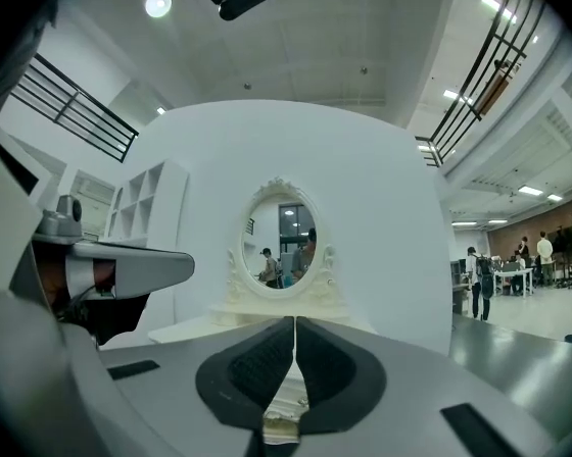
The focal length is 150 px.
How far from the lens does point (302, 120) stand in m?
1.132

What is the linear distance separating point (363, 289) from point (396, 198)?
22.91 inches

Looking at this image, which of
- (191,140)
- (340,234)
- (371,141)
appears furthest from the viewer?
(191,140)

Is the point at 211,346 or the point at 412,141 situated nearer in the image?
the point at 211,346

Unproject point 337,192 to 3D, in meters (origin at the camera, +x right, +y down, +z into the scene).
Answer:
(0.307, -0.222, 0.893)

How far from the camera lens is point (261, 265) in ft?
2.956

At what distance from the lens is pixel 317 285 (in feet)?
2.461

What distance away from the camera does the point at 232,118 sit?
135.6cm

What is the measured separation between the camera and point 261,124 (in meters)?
1.220

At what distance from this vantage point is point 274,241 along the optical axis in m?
0.931

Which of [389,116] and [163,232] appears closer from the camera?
[163,232]

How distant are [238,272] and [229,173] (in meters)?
0.745

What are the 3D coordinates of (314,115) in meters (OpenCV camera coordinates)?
(0.219, -0.939, 1.127)

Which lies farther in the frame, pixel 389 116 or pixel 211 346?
pixel 389 116

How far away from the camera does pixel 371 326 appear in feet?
2.051

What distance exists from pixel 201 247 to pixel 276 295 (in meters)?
0.632

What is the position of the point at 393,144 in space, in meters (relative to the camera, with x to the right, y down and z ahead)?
(0.769, -0.632, 0.914)

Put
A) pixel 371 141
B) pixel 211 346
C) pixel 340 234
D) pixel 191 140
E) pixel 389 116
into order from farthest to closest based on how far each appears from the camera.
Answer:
pixel 389 116 > pixel 191 140 > pixel 371 141 > pixel 340 234 > pixel 211 346

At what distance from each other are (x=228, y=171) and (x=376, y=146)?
1.103 meters

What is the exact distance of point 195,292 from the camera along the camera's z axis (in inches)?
36.82

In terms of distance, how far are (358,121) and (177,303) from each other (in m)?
1.960

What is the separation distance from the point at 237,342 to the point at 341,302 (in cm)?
77.1

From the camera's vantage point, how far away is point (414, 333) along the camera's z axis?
564 millimetres
